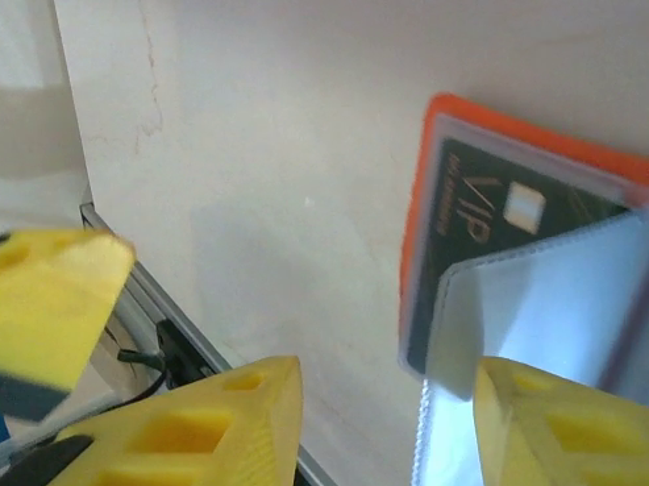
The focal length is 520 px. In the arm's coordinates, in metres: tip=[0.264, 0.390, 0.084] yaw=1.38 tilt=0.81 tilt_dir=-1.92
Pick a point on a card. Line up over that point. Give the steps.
Card: at (462, 215)
Where the gripper would land: (544, 278)
Offset right in the image ≈ -0.028 m
Offset up in the image ≈ 0.009 m
Image right, in the arm's axes = (cos(yaw), sin(yaw)) = (cos(1.38), sin(1.38)) = (0.190, 0.982)
Image up, in the arm's axes = (-sin(yaw), cos(yaw)) = (-0.982, 0.190)
Move = offset right × image right + offset up × image up = -0.028 × (0.190, 0.982) + 0.009 × (-0.982, 0.190) = (-0.014, -0.026) m
New position = tip + move = (0.264, 0.390) + (-0.014, -0.026) = (0.250, 0.364) m
Length of the move = √((-0.014)² + (-0.026)²) = 0.030 m
Lined up to begin with (within 0.02 m)? 0.030 ≥ 0.02, so no
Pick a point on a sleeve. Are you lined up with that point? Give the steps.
Sleeve: at (568, 328)
Where the gripper would land: (544, 278)
Offset right in the image ≈ 0.007 m
Offset up in the image ≈ -0.012 m
Image right, in the arm's axes = (cos(yaw), sin(yaw)) = (cos(1.38), sin(1.38)) = (0.190, 0.982)
Image up, in the arm's axes = (-sin(yaw), cos(yaw)) = (-0.982, 0.190)
Move = offset right × image right + offset up × image up = 0.007 × (0.190, 0.982) + (-0.012) × (-0.982, 0.190) = (0.013, 0.005) m
New position = tip + move = (0.264, 0.390) + (0.013, 0.005) = (0.277, 0.395) m
Length of the move = √(0.013² + 0.005²) = 0.014 m
Lined up (within 0.02 m)? 0.014 < 0.02, so yes
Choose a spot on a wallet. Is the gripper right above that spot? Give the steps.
Wallet: at (416, 221)
Where the gripper would land: (544, 278)
Offset right in the image ≈ -0.049 m
Offset up in the image ≈ 0.000 m
Image right, in the arm's axes = (cos(yaw), sin(yaw)) = (cos(1.38), sin(1.38)) = (0.190, 0.982)
Image up, in the arm's axes = (-sin(yaw), cos(yaw)) = (-0.982, 0.190)
Move = offset right × image right + offset up × image up = -0.049 × (0.190, 0.982) + 0.000 × (-0.982, 0.190) = (-0.009, -0.048) m
New position = tip + move = (0.264, 0.390) + (-0.009, -0.048) = (0.255, 0.342) m
Length of the move = √((-0.009)² + (-0.048)²) = 0.049 m
Lined up (within 0.02 m)? 0.049 ≥ 0.02, so no
